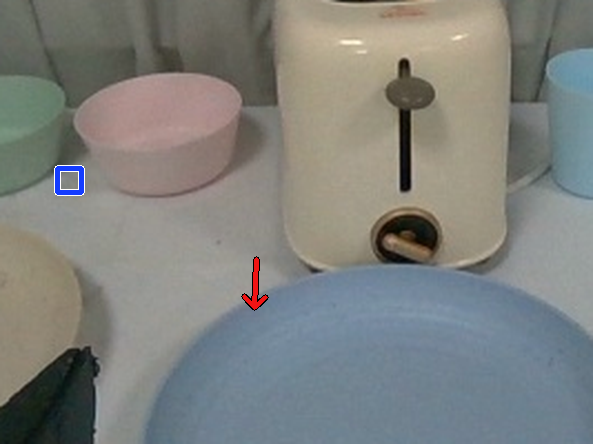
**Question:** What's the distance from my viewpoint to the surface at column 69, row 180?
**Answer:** 65.2 cm from the camera.

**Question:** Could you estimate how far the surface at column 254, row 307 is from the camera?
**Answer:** Depth: 47.7 cm.

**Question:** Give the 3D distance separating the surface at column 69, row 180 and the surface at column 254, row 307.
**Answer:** Around 23.8 cm.

